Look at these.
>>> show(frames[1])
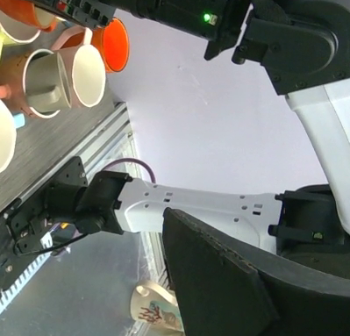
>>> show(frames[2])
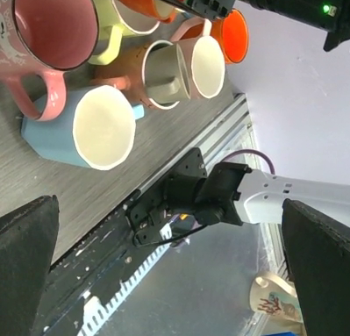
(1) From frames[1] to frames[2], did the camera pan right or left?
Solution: left
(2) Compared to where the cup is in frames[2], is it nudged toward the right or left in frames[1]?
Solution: left
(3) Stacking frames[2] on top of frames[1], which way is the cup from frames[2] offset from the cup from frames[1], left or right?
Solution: right
